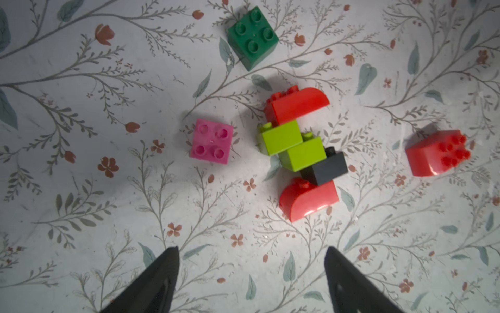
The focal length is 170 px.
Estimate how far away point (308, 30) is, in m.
0.170
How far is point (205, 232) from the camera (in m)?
0.171
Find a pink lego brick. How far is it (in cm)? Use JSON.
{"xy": [212, 134], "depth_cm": 14.7}
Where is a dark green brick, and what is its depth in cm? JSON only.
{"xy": [252, 38], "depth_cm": 14.6}
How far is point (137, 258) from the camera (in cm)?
16.4
